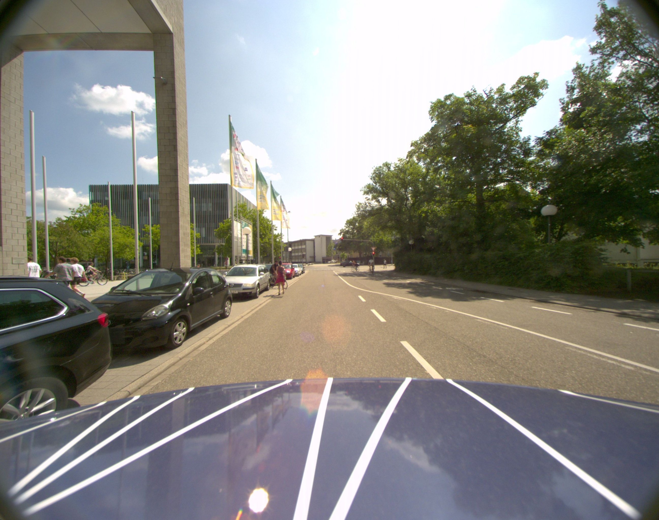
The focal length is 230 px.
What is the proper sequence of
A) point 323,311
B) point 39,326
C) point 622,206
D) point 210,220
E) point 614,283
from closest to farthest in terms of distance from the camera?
point 39,326
point 323,311
point 614,283
point 622,206
point 210,220

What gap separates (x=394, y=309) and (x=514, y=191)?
673 inches

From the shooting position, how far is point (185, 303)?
4575mm

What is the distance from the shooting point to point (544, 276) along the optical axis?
1028cm

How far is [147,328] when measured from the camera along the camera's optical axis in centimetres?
377

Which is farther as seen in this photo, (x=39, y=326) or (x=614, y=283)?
(x=614, y=283)

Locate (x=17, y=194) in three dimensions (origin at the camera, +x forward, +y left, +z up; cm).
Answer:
(786, 1062, 230)

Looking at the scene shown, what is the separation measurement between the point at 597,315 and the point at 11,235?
18458 mm

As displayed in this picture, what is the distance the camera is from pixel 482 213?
57.7 feet

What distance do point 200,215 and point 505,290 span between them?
85.2 m

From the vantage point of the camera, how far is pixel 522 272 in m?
11.7

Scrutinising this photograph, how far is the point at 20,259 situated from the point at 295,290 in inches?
414

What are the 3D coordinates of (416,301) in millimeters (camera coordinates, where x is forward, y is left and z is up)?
(9269, -3447, -1544)

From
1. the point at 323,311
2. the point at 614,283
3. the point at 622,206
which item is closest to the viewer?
the point at 323,311

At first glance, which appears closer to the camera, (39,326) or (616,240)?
(39,326)

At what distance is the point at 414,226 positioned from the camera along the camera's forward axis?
25.5 meters

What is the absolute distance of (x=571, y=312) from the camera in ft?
23.3

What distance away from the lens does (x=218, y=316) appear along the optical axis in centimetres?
599

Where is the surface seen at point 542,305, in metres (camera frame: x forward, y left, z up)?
(8.11, -7.40, -1.51)

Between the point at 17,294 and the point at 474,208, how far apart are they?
83.7 ft

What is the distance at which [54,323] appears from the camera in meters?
2.28

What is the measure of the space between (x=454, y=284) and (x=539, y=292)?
467 cm

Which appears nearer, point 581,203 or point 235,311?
point 235,311
